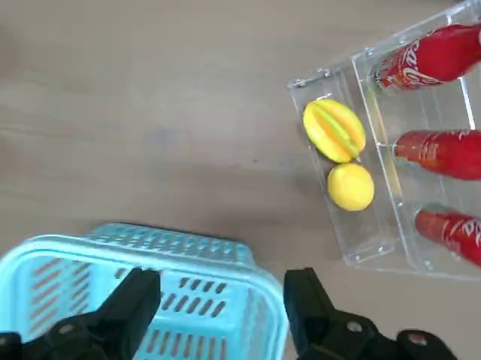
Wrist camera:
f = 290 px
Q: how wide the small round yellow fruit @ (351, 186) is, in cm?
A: Maybe 6.8 cm.
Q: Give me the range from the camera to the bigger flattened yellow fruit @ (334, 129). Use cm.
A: The bigger flattened yellow fruit @ (334, 129) sits about 40.2 cm away.
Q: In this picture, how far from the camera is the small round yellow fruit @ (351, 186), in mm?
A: Maybe 416 mm.
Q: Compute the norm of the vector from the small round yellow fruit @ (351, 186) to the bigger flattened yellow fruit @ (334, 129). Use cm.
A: My estimate is 8.5 cm.
